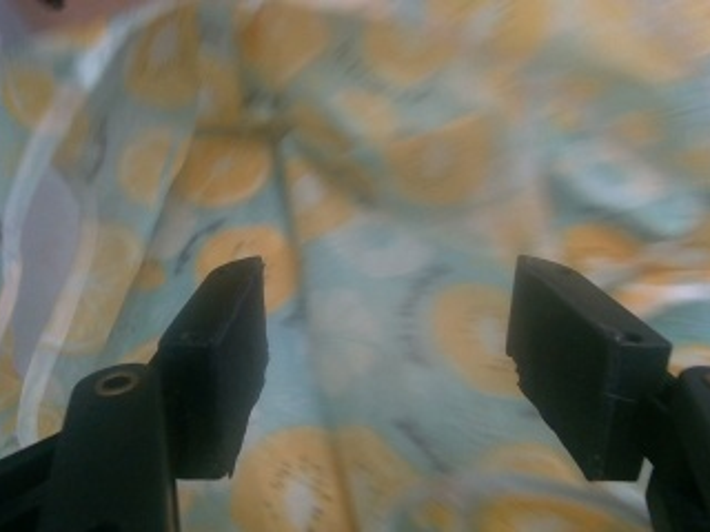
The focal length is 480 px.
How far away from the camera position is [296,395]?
0.167 metres

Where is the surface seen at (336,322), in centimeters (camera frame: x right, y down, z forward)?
(-0.7, 2.1, 17.9)

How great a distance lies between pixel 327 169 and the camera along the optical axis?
0.207 metres

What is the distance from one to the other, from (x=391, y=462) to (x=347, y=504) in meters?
0.019

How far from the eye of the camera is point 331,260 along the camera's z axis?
7.48 inches

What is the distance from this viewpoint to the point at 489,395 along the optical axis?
0.170 metres

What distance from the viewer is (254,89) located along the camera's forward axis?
213 millimetres

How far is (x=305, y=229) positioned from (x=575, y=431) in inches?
5.40

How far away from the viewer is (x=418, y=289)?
18.8cm

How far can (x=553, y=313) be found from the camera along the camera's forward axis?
3.32 inches

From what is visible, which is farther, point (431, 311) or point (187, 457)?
point (431, 311)

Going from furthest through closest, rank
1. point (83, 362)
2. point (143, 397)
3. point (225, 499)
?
1. point (83, 362)
2. point (225, 499)
3. point (143, 397)

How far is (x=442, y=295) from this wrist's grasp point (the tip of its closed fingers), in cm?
8.0

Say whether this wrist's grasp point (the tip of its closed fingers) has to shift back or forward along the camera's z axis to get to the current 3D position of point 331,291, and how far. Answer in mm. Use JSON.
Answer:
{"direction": "forward", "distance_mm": 72}

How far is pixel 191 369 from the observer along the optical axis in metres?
0.068

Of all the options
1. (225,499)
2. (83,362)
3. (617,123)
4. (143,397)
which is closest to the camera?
(143,397)

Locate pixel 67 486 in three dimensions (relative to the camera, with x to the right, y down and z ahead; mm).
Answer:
(-29, 22, 48)

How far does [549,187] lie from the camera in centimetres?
20.9

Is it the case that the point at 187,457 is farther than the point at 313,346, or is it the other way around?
the point at 313,346

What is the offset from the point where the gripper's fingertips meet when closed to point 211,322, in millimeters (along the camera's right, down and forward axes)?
(-29, 2, -38)

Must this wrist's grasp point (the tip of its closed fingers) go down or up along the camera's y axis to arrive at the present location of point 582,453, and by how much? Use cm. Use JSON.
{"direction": "down", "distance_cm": 2.3}

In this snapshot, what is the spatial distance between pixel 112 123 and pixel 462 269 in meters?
0.156

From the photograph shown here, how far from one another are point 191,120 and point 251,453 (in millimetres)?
143

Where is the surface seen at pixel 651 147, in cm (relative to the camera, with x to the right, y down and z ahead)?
(13.7, -5.5, 22.4)

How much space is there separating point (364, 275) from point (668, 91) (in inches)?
7.02

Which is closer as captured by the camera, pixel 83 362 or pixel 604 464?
pixel 604 464

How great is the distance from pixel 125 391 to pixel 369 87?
0.178 metres
